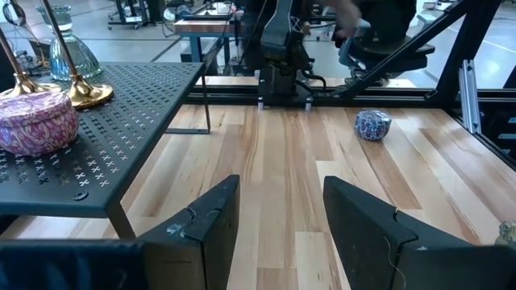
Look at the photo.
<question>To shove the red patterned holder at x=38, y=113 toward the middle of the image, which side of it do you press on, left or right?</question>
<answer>left</answer>
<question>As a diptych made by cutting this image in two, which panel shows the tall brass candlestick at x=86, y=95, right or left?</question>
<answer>left</answer>
